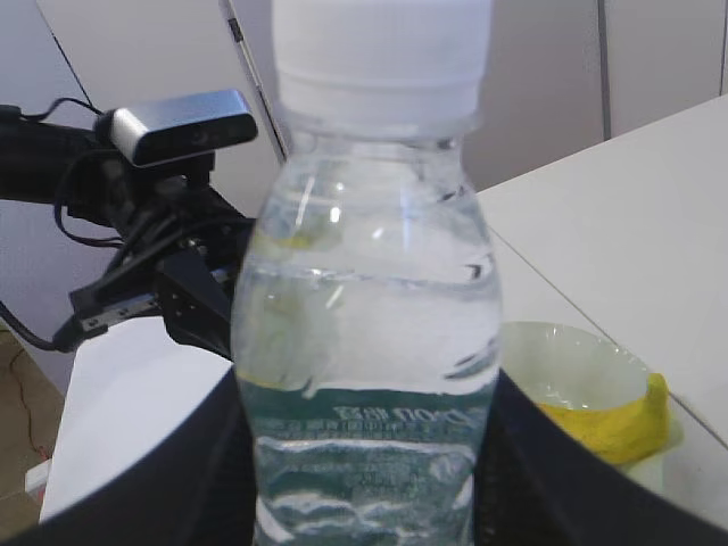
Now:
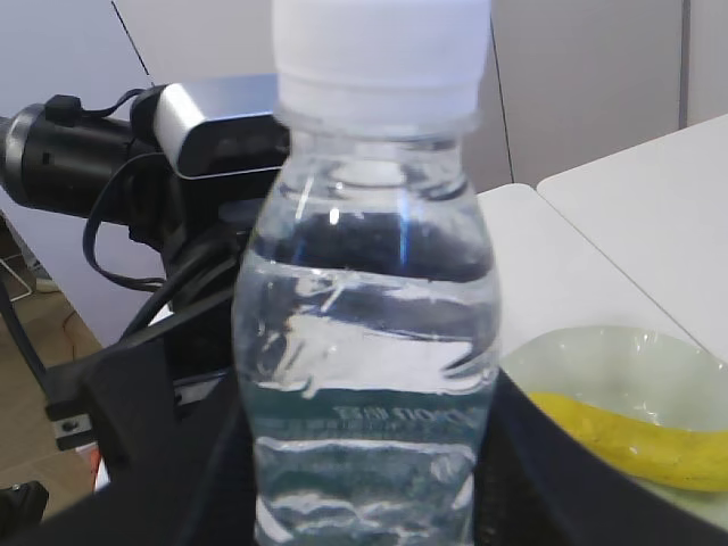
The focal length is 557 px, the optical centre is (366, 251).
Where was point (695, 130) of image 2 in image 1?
[606, 141]
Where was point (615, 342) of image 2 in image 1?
[529, 337]
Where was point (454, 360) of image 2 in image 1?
moved
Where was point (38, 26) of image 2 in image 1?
out of view
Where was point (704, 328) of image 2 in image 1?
[610, 319]
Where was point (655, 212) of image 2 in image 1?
[570, 217]
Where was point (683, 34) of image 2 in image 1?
[599, 54]
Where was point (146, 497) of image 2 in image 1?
on the gripper
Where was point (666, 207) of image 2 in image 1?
[578, 213]
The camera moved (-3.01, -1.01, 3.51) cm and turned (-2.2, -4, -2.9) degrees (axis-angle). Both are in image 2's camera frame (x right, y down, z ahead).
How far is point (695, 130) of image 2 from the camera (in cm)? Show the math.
Same point in image 1: (606, 141)
Lens distortion: small
Without the rotation = (606, 141) rotated by (2.2, 4, 2.9) degrees = (662, 128)
Parallax in x = 662 - 695 = -33 px
Pixels from centre = 662 - 366 = 296 px
Depth = (focal length * move right - pixels from centre * move ahead) / parallax = (557 * (-3.01) - 296 * 3.51) / (-33) = (-1676.57 - 1038.96) / (-33) = -2715.53 / (-33) = 82.3 cm
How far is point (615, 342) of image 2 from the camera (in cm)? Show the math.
Same point in image 1: (529, 337)
Lens distortion: small
Without the rotation = (529, 337) rotated by (2.2, 4, 2.9) degrees = (567, 326)
Parallax in x = 567 - 615 = -48 px
Pixels from centre = 567 - 366 = 201 px
Depth = (focal length * move right - pixels from centre * move ahead) / parallax = (557 * (-3.01) - 201 * 3.51) / (-48) = (-1676.57 - 705.51) / (-48) = -2382.08 / (-48) = 49.6 cm
